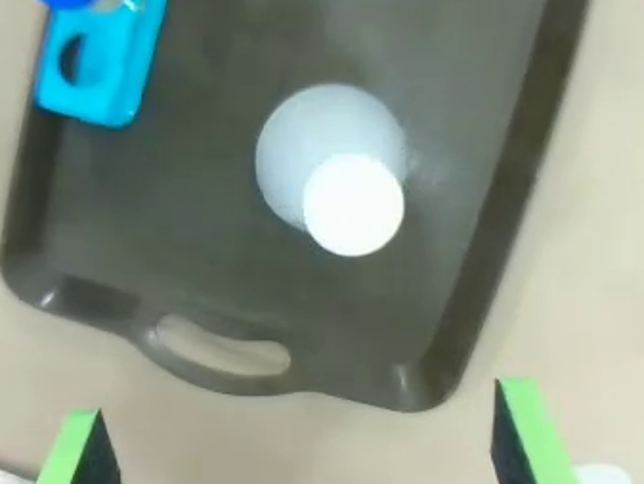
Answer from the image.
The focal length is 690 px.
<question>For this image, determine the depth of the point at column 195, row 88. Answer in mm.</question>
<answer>382 millimetres</answer>
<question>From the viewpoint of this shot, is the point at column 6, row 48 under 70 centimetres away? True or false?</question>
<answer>True</answer>
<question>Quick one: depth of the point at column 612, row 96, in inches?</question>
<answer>15.7 inches</answer>
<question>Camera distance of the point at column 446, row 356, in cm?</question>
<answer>41.8 centimetres</answer>
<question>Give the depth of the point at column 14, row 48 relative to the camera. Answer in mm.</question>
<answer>373 millimetres</answer>
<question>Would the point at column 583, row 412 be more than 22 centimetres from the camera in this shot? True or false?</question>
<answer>True</answer>
